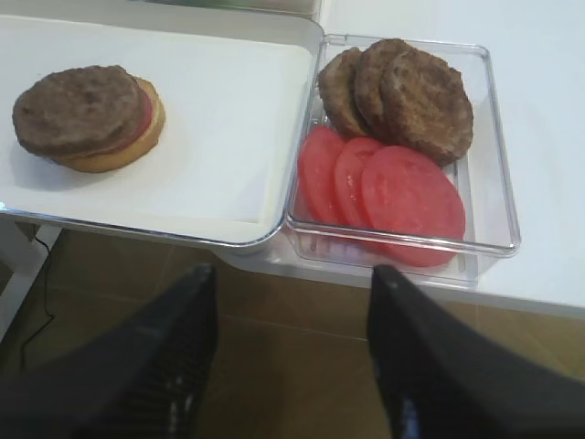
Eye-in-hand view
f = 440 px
[INFO] lens-to-spot at <383, 305> distance (centimeters): 10
[INFO] more remote of the spot at <367, 120> and the spot at <59, 285>: spot at <59, 285>
[INFO] the spot at <154, 358> camera range (centimeters): 7
